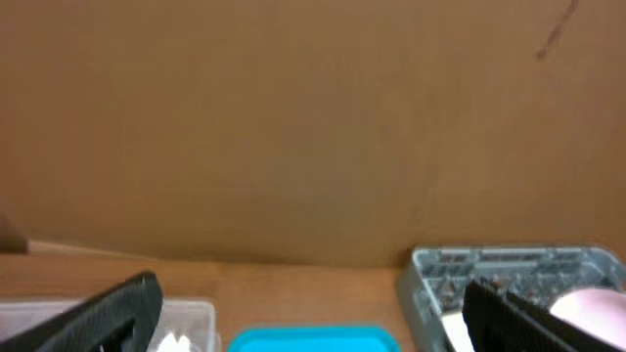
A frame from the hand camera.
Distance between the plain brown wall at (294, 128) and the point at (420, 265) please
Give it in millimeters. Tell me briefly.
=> Best guess: 394 mm.
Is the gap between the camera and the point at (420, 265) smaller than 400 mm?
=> no
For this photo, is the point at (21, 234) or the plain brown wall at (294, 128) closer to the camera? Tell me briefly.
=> The plain brown wall at (294, 128).
